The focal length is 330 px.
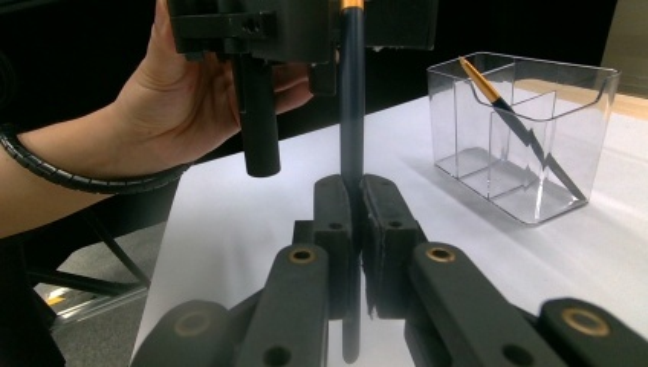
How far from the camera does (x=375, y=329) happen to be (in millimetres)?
201

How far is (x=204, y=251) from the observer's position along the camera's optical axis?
309mm

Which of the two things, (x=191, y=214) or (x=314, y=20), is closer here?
(x=314, y=20)

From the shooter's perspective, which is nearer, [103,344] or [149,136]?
[149,136]

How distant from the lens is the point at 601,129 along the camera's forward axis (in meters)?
0.217

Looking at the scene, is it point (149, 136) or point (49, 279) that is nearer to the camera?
point (149, 136)

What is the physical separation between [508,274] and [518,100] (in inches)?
5.86

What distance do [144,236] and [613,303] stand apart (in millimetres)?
1841

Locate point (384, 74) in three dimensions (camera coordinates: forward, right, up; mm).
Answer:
(848, 155, 277)

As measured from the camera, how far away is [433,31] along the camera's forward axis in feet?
0.467

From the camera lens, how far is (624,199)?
246 millimetres

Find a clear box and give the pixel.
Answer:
[528,130]

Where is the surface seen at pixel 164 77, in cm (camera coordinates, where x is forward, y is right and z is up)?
(18.7, -9.0, 6.0)

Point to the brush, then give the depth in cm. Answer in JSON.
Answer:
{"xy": [350, 107], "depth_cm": 8.6}

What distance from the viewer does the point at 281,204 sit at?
35.0 cm

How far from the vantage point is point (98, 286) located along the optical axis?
1316 mm

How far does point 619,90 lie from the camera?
49.97 inches

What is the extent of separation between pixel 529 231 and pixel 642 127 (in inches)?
7.81

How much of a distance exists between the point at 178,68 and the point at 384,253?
16.5 cm
